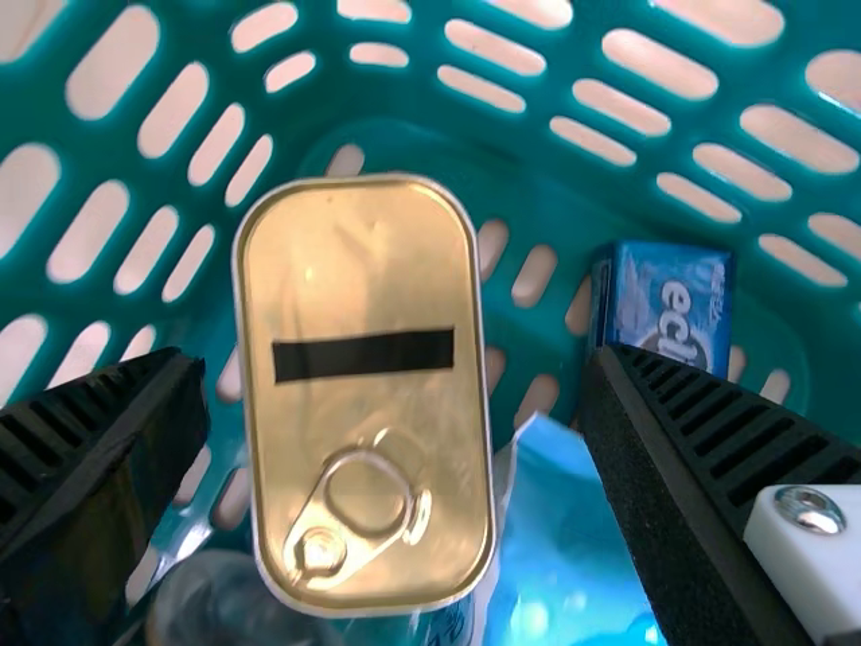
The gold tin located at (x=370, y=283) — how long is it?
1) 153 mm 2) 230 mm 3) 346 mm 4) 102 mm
4) 102 mm
